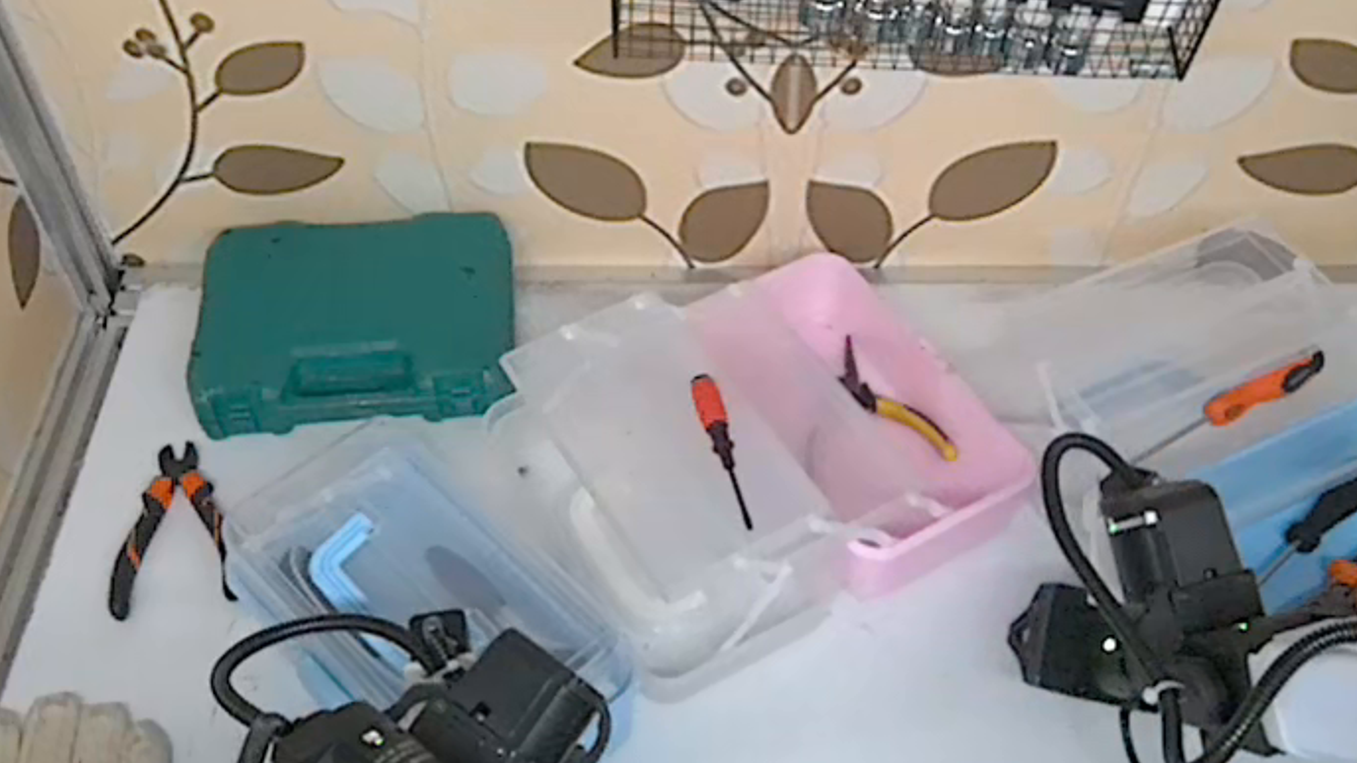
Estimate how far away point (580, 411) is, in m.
1.067
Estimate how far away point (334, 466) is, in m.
0.969
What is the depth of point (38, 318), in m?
1.194
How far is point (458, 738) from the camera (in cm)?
65.2
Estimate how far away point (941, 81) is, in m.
1.122
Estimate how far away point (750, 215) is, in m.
1.217
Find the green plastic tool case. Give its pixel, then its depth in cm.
(308, 322), 115.8 cm
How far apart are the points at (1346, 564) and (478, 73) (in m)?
0.728
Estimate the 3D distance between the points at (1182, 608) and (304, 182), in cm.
77.3
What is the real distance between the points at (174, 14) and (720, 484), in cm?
54.2
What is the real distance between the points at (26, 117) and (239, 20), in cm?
19.2
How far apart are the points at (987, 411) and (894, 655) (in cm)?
19.1
